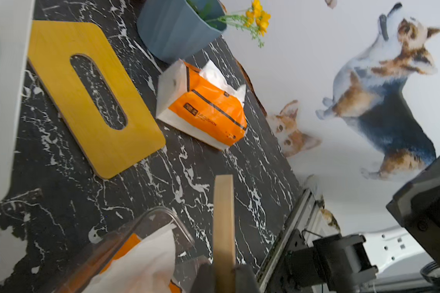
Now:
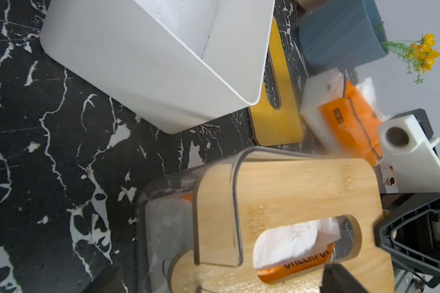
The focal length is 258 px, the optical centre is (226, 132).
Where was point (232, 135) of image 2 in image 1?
[62, 187]
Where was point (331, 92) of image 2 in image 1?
[176, 88]
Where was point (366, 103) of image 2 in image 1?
[214, 87]
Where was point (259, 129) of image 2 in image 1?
[101, 162]
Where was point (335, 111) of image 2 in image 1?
[185, 106]
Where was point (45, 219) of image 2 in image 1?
out of view
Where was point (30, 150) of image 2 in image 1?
out of view
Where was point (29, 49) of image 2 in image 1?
out of view
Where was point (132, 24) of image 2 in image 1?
out of view
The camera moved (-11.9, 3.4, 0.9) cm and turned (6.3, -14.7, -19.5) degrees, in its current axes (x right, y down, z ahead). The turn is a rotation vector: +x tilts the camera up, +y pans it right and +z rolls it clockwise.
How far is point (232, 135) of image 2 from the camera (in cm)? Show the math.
Match in image 1: (62, 187)
Lens distortion: small
Without the rotation = (62, 187) rotated by (-6.3, 14.7, 19.5) degrees = (129, 166)
Shift in x = 129 − 232 = -103 px
Pixels from centre = 129 − 226 = -97 px
Depth = (focal length × move right − pixels from centre × move ahead) / shift = (258 × (-11.9) − (-97) × 0.9) / (-103) = (-3070.2 − (-87.3)) / (-103) = -2982.9 / (-103) = 29.0 cm
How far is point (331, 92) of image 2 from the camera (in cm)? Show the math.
Match in image 1: (176, 88)
Lens distortion: small
Without the rotation = (176, 88) rotated by (-6.3, 14.7, 19.5) degrees = (254, 114)
Shift in x = 254 − 331 = -77 px
Pixels from centre = 254 − 226 = 28 px
Depth = (focal length × move right − pixels from centre × move ahead) / shift = (258 × (-11.9) − 28 × 0.9) / (-77) = (-3070.2 − 25.2) / (-77) = -3095.4 / (-77) = 40.2 cm
